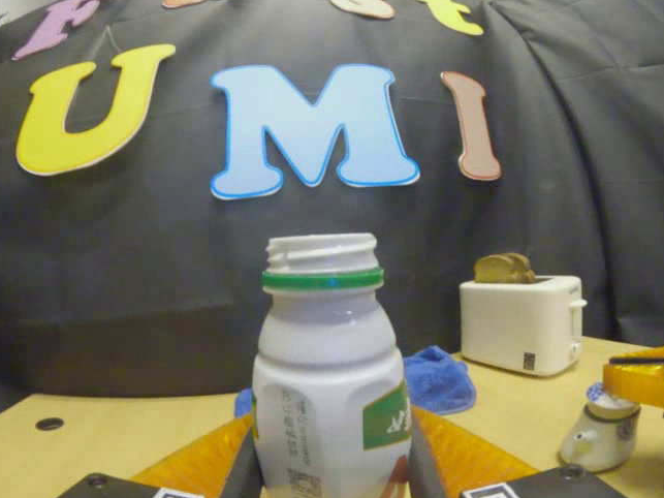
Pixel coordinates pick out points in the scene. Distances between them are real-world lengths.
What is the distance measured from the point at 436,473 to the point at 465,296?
1.969 ft

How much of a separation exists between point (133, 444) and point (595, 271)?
3.759ft

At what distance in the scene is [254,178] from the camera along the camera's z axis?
0.545 meters

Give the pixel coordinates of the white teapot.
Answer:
[598,443]

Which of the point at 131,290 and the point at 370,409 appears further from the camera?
the point at 131,290

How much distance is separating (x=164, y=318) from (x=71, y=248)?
0.731 feet

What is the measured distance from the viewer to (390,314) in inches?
24.59

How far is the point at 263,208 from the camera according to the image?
0.552 m

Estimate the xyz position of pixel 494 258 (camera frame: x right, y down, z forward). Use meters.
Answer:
(0.305, 0.017, 0.579)

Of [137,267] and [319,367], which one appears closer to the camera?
[319,367]

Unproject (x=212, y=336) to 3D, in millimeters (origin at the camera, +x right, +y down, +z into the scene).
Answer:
(-205, 166, 527)

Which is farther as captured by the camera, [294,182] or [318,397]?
[294,182]

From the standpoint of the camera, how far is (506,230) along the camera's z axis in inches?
28.94

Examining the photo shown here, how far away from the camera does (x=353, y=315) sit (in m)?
0.093

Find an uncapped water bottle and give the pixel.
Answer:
[330, 385]

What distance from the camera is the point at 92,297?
460 millimetres

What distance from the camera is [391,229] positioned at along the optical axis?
2.049 feet

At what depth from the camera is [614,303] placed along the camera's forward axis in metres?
0.703

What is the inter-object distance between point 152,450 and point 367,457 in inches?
16.72
